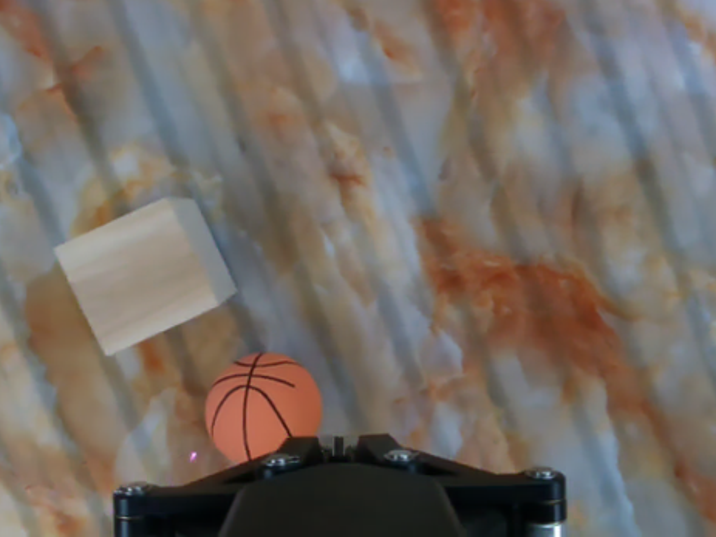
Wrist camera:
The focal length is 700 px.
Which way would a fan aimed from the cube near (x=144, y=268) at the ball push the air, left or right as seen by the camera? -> Right
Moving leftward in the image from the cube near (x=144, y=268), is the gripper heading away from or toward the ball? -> Away from
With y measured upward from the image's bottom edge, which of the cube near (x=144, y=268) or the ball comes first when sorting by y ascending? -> The ball
